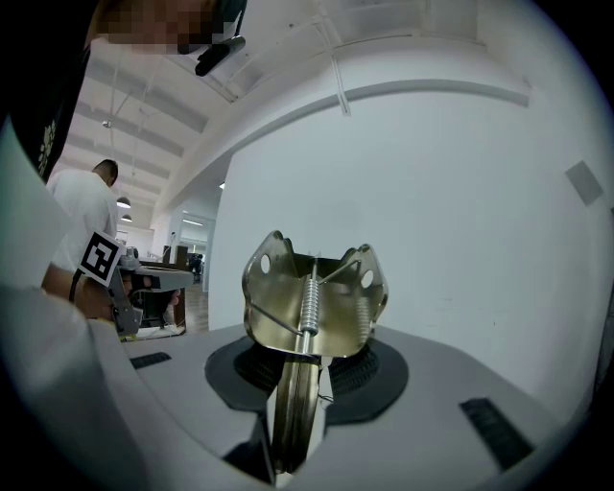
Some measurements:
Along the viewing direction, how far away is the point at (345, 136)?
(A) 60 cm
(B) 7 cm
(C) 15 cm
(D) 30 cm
(A)

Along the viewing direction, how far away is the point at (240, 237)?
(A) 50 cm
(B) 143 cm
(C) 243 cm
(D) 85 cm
(D)

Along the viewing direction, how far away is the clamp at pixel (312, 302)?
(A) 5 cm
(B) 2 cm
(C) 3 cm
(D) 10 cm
(D)

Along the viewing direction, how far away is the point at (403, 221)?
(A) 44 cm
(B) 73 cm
(A)

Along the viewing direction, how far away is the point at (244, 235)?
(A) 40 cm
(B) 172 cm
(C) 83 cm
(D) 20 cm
(C)

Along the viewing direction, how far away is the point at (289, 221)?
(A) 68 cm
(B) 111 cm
(A)

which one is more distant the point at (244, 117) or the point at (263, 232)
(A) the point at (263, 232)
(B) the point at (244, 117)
(B)

